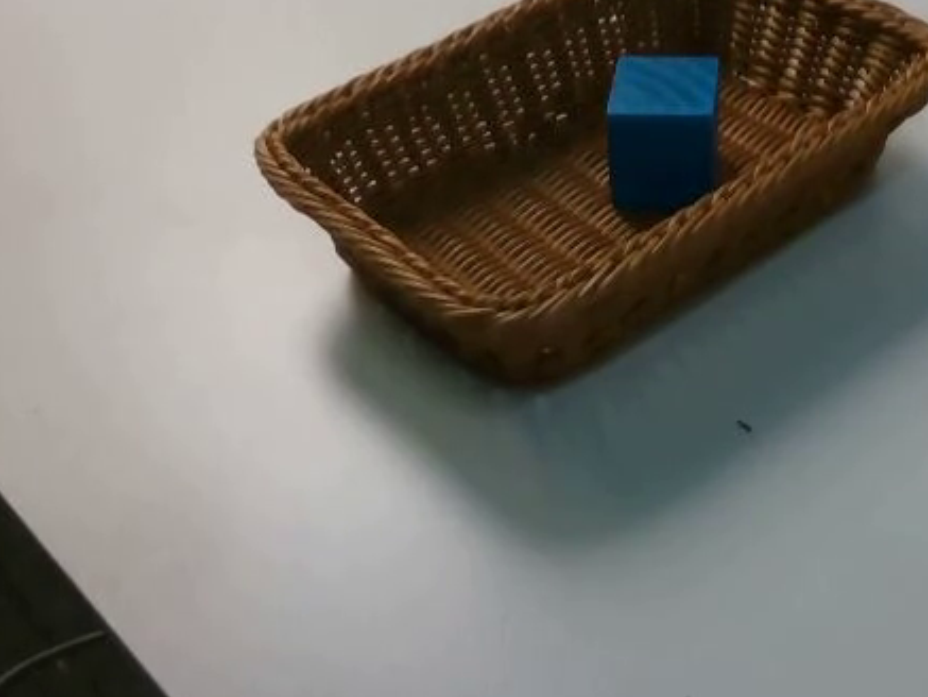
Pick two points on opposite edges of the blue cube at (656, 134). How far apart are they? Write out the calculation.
Real span ≈ 5.0 cm
Edge pixels: (608, 134), (716, 134)
Apparent span = 716 - 608 = 108 px
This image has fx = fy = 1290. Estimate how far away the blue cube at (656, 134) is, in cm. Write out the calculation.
Depth = focal length · real span / apparent span = 1290 · 5.0 / 108 = 59.7 cm
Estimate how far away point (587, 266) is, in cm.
51.9
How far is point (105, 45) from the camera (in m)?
0.777
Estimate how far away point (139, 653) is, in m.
0.479
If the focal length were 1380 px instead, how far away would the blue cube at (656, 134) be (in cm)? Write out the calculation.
Depth = focal length · real span / apparent span = 1380 · 5.0 / 108 = 63.9 cm
